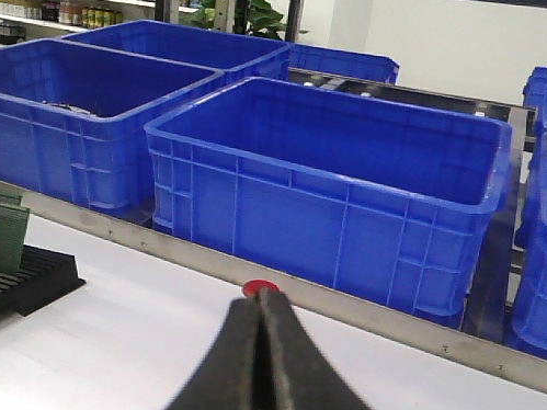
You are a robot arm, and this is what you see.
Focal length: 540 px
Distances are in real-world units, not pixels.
distance from the point at [8, 397] to the point at [278, 118] is roughly six hundred twelve millimetres
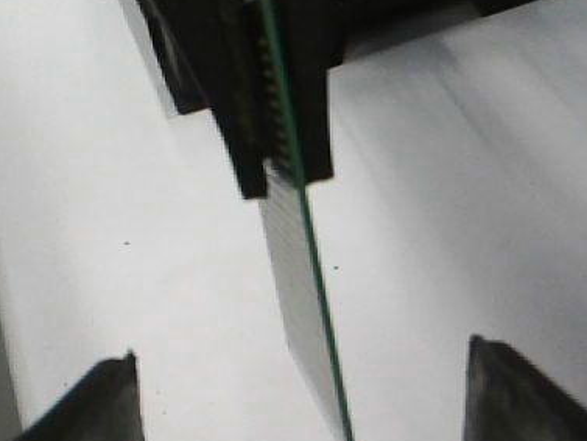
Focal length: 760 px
distance from the point at [36, 98] to the point at [162, 47] is roughly seventy-one millimetres
